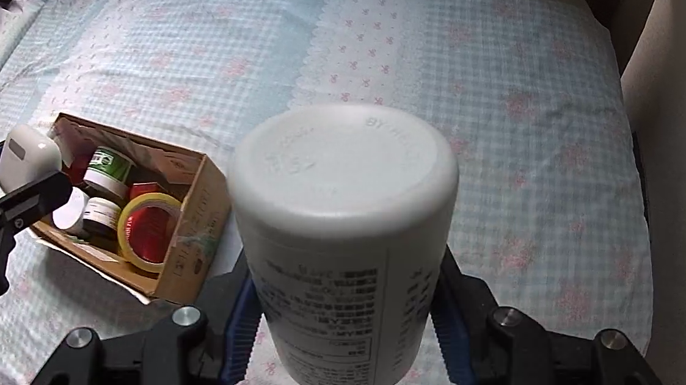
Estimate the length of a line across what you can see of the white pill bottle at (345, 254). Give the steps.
Actual span ≈ 4.6 cm
Endpoints: (239, 233), (437, 273)
Span in the image = √((437 - 239)² + (273 - 233)²) = 202 px
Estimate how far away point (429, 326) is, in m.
0.365
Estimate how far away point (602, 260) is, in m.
0.360
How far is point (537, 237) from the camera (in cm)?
38.9
